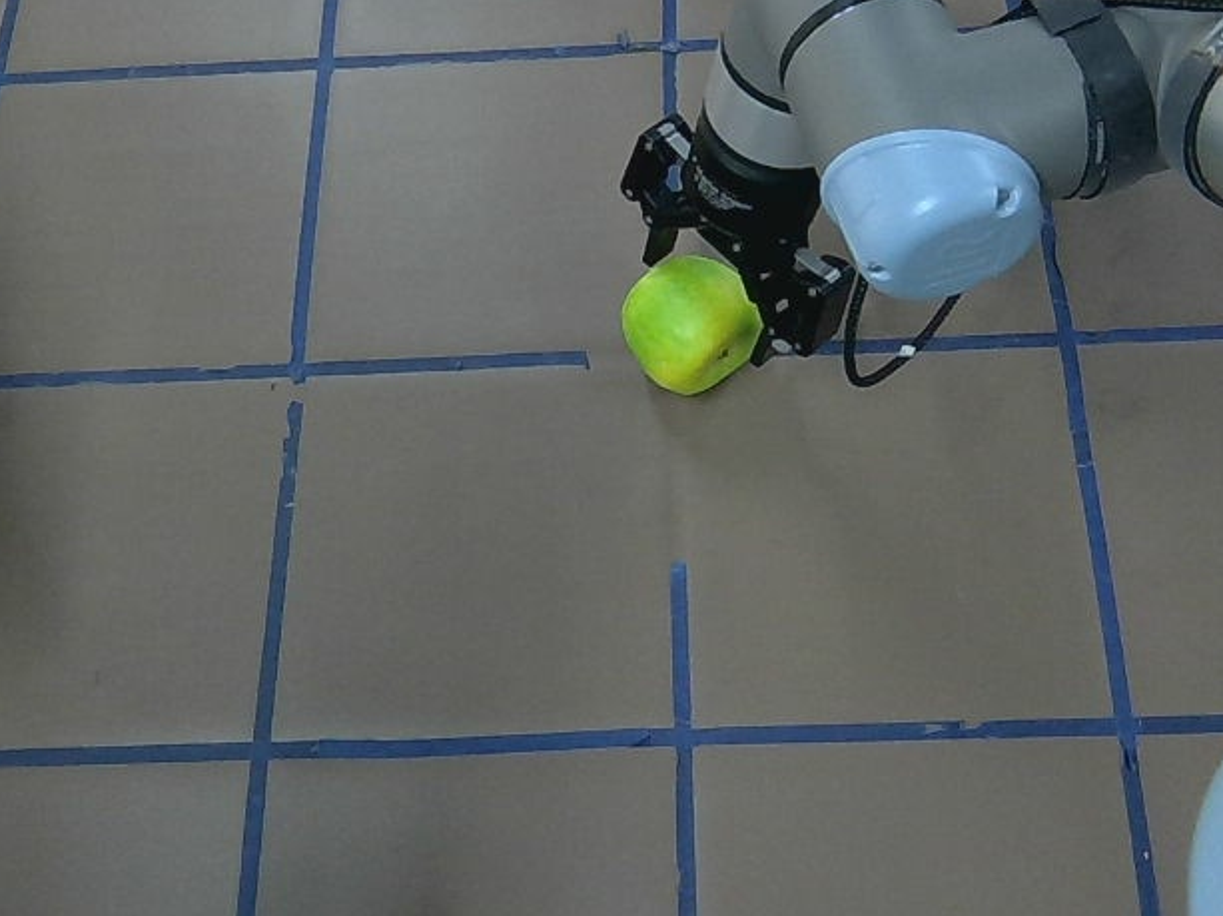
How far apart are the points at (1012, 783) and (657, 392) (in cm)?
30.7
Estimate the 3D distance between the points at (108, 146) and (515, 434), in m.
0.372
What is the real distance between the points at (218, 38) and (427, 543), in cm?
42.1
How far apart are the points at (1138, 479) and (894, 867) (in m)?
0.271
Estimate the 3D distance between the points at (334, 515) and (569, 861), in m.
0.250
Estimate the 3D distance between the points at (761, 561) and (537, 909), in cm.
23.1
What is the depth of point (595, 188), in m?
0.940
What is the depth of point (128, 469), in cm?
87.1
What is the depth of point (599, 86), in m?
0.976
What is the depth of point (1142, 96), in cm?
53.7
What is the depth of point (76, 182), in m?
0.963
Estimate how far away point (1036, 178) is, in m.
0.546
